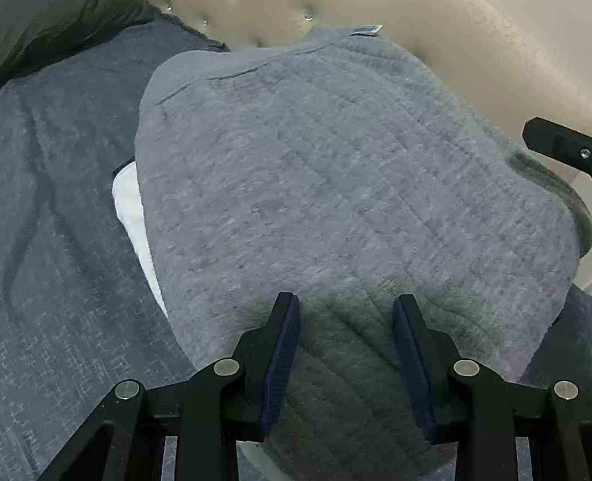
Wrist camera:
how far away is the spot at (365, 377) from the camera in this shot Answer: 105 millimeters
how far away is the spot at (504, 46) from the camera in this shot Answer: 279 millimeters
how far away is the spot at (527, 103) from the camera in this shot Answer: 294 millimeters
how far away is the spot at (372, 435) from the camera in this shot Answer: 96 millimeters
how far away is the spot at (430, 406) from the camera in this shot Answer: 66 millimeters
